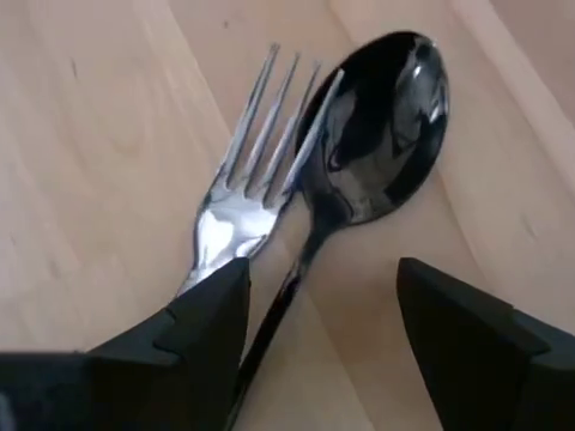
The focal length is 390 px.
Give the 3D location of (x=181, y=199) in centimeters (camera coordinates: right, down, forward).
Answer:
(-3.2, -0.5, 11.6)

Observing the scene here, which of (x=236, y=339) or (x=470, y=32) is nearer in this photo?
(x=236, y=339)

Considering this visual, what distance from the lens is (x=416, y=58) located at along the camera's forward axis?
0.344ft

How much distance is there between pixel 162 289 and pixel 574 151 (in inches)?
4.99

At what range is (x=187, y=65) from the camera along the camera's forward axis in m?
0.124

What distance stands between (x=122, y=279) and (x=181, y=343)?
5.9cm

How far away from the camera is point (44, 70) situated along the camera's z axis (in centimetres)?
12.7

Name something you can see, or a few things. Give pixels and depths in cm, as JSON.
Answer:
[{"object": "dark spoon", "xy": [381, 109], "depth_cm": 10.6}, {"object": "fork", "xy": [246, 169], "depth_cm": 11.5}]

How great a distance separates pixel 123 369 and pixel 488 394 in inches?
2.34

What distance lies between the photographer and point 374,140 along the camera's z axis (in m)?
0.106

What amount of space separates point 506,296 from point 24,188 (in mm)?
147

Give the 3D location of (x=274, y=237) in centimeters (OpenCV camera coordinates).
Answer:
(-0.4, 0.6, 11.2)

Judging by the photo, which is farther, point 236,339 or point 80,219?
point 80,219

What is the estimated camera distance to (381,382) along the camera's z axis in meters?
0.104

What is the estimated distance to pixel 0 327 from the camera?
0.368 ft

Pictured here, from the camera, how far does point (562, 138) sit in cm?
11.3

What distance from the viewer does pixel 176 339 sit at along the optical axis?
6.2 cm
